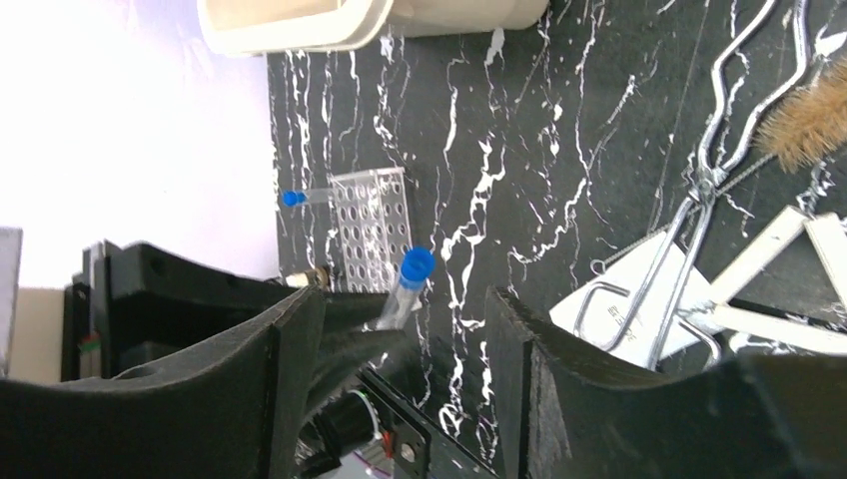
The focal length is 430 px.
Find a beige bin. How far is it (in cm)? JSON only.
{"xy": [301, 25], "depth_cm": 19.9}
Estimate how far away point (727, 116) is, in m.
0.202
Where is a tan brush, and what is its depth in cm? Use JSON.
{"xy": [804, 129], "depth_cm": 16.9}
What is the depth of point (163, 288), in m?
0.150
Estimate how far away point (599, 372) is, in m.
0.071
